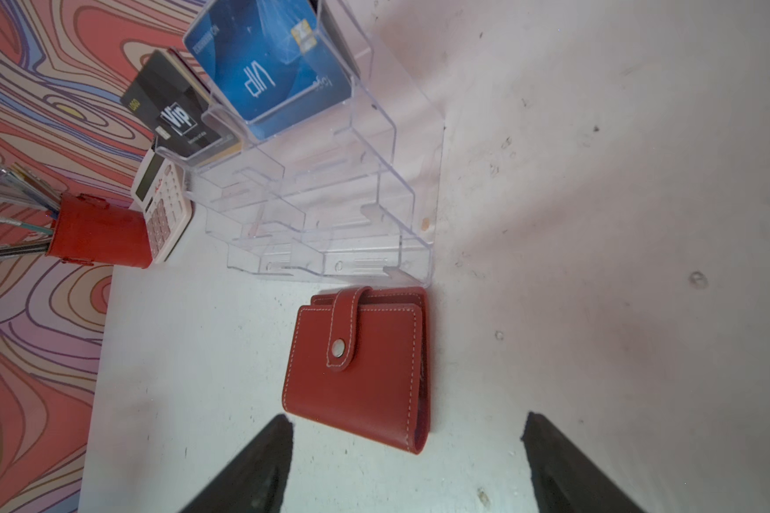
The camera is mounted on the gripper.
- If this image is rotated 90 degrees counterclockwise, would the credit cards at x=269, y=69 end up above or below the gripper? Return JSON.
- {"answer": "below"}
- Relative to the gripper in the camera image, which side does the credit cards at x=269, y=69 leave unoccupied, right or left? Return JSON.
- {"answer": "right"}
